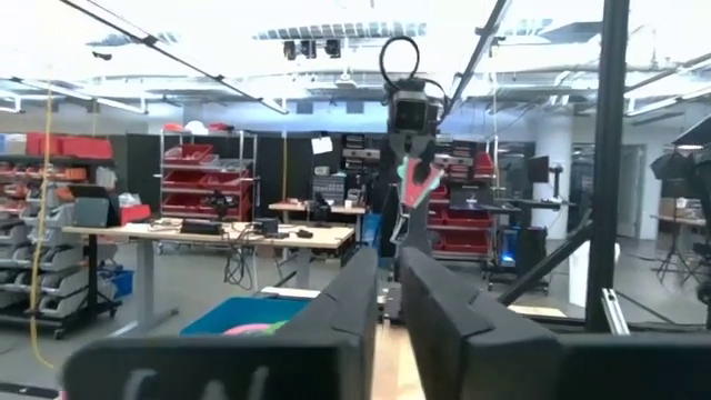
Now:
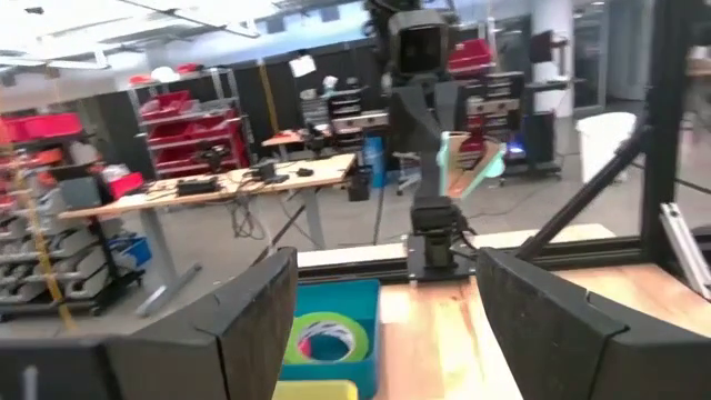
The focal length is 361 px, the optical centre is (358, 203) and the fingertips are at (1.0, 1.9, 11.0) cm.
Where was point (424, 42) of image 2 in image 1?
[414, 111]
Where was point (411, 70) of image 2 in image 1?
[401, 128]
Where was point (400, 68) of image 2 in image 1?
[394, 124]
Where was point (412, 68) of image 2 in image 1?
[402, 126]
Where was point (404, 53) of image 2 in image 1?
[399, 116]
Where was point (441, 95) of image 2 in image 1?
[416, 143]
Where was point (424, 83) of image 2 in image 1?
[408, 136]
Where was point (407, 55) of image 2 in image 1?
[400, 117]
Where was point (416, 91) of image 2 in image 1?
[400, 139]
